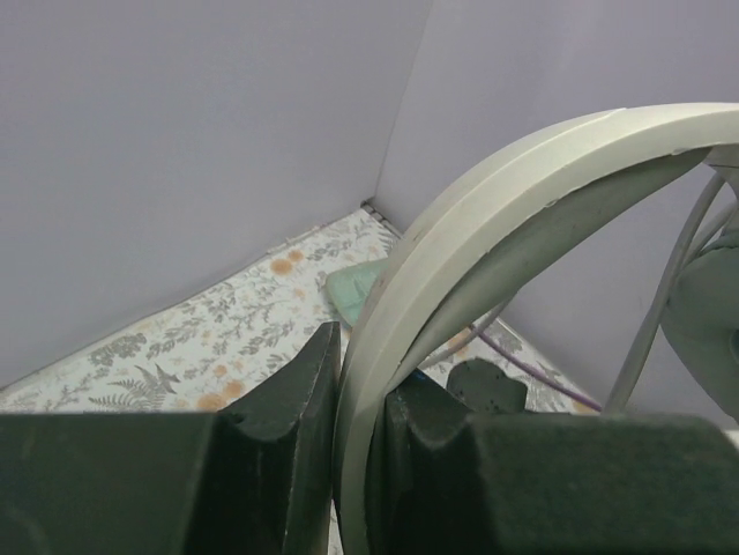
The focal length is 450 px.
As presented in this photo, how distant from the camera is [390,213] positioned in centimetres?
102.2

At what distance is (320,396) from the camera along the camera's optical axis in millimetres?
89

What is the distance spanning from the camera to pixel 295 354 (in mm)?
740

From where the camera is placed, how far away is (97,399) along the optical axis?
0.629 m

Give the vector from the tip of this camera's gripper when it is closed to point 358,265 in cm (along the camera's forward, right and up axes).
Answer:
(71.1, -0.2, 4.9)

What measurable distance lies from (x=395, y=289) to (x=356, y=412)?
1.12 inches

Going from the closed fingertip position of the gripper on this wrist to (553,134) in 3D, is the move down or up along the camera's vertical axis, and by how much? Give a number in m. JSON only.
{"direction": "up", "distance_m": 0.051}

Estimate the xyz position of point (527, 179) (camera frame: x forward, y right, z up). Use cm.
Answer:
(9.3, 3.4, 2.1)

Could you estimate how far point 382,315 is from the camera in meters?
0.101

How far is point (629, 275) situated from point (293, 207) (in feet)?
1.906

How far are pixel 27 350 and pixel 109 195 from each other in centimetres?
26.1

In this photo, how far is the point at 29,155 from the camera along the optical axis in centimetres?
46.3

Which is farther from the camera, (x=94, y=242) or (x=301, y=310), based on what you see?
(x=301, y=310)

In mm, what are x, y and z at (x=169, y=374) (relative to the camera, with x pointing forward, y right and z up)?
(674, -286, -138)

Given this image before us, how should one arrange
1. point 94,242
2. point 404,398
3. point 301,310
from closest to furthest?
point 404,398, point 94,242, point 301,310

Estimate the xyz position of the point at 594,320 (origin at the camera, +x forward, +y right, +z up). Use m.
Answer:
(0.781, 0.405, -0.068)

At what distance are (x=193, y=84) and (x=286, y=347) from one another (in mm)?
408

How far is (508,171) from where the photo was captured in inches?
3.86

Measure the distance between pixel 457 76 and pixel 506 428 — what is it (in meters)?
0.831

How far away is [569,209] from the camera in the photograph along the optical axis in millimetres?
102

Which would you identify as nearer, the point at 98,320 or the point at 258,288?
the point at 98,320

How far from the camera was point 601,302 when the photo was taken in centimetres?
75.7

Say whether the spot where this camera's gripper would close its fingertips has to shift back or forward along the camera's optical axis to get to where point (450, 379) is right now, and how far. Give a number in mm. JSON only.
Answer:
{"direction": "forward", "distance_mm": 266}

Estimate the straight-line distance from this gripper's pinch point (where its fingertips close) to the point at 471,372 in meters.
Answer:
0.295

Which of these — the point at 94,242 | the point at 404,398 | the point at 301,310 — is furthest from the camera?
the point at 301,310

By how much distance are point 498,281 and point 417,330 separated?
2.4 centimetres

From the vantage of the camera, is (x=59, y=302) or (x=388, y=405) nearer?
(x=388, y=405)
